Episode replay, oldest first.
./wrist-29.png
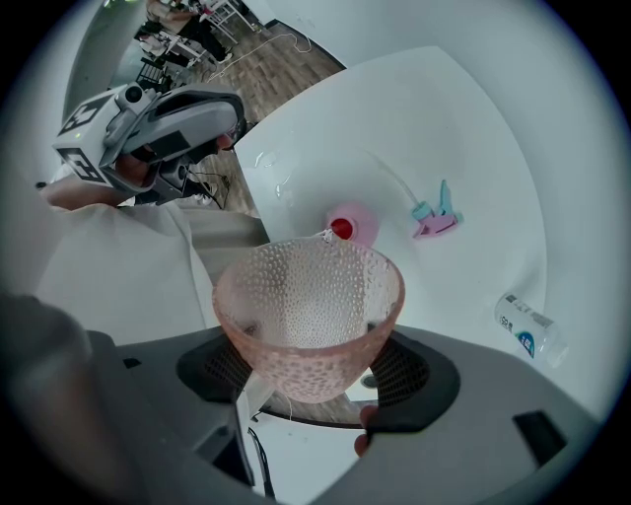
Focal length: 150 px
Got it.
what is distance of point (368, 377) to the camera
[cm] 30.8
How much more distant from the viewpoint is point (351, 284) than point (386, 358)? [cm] 3.3
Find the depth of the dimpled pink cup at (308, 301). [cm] 10.3
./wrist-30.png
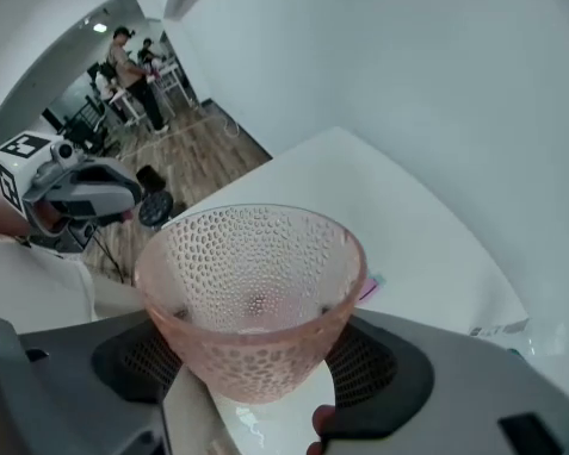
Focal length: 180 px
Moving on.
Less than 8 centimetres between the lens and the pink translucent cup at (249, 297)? No.
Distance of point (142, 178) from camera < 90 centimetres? No.
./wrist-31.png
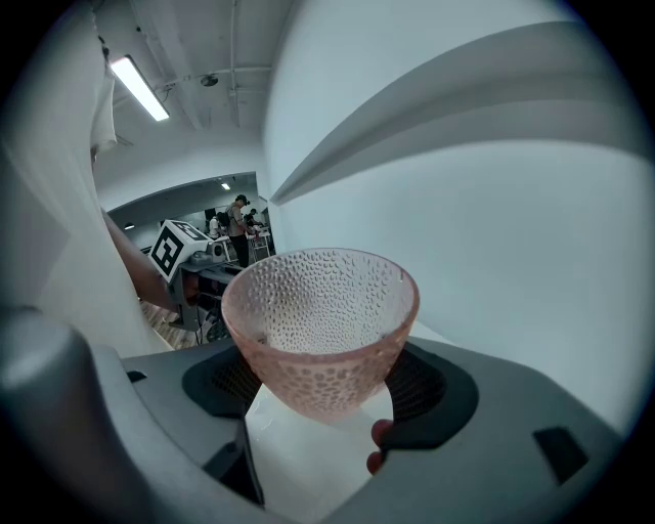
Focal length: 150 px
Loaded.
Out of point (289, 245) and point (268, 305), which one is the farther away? point (289, 245)
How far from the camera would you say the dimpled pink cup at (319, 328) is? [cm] 10.8
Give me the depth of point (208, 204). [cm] 408.5
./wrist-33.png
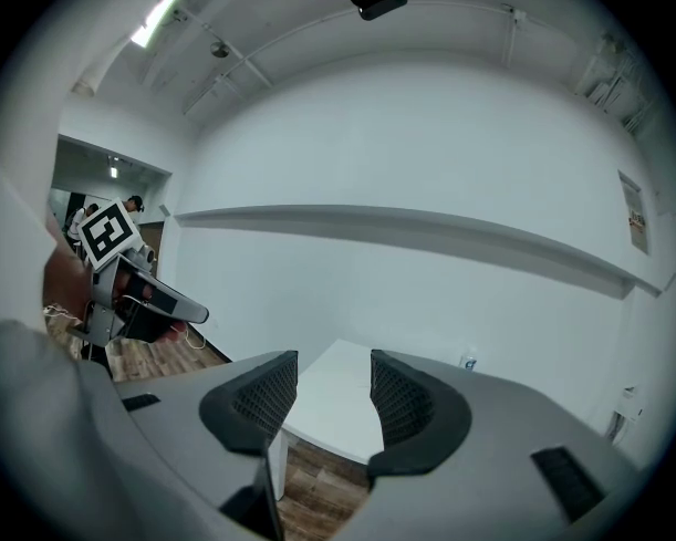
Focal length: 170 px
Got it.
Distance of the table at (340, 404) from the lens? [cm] 42.3
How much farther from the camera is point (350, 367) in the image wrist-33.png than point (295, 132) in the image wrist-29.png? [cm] 36.5
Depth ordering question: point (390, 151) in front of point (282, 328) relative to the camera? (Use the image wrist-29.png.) No.
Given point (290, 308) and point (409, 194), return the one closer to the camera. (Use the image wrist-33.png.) point (409, 194)
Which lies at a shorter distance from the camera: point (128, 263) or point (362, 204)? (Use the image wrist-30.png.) point (362, 204)
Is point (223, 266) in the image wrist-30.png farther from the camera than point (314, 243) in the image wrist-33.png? No.
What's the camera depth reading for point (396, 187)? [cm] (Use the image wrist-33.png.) 74.0
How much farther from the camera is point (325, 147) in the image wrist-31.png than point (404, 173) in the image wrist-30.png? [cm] 28.4
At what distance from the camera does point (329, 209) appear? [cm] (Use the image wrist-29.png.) 27.9
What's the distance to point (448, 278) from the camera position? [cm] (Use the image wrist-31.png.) 40.7
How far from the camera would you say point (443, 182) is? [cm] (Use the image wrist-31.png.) 35.7
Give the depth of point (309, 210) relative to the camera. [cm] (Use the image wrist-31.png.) 142.5
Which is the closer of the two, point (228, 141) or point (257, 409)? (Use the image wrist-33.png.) point (257, 409)
